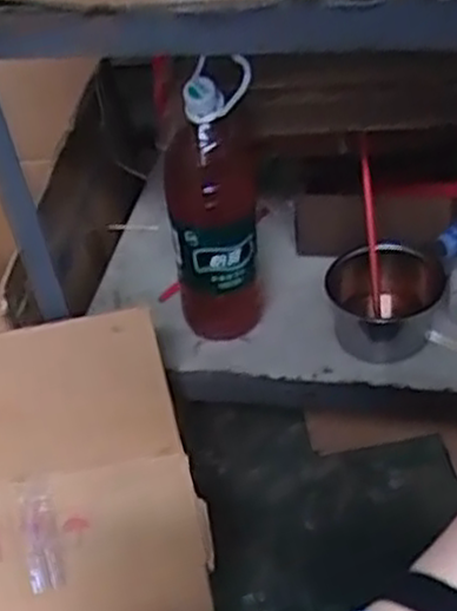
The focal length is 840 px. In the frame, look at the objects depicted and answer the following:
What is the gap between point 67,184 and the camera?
1.20 m

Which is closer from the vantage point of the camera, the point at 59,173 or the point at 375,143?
the point at 375,143

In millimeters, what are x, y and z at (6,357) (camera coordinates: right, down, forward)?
(-253, 60, 948)

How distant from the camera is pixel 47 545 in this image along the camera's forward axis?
1.02 metres

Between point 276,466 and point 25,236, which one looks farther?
point 276,466

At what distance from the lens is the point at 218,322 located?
3.477ft

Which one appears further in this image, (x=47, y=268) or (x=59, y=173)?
(x=59, y=173)

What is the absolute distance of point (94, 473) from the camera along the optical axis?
1.02 meters

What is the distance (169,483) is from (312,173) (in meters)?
0.42

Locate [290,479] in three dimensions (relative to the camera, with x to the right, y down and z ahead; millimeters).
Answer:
(100, 280, 1330)

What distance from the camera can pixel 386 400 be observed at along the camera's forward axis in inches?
38.91

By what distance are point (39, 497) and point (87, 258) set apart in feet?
1.28

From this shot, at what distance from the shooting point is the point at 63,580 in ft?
3.38

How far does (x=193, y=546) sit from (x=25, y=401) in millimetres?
288

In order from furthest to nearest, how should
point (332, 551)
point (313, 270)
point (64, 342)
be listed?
1. point (332, 551)
2. point (313, 270)
3. point (64, 342)

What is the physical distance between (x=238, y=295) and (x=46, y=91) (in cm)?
56.3

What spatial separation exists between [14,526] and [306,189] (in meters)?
0.56

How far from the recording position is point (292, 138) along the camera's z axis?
3.272ft

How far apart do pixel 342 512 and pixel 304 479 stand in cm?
8.3

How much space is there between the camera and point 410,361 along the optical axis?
996 millimetres

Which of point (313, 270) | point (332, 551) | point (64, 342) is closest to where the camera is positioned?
point (64, 342)

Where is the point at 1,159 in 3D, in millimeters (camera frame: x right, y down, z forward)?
(-233, -147, 883)

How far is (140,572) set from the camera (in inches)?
41.11
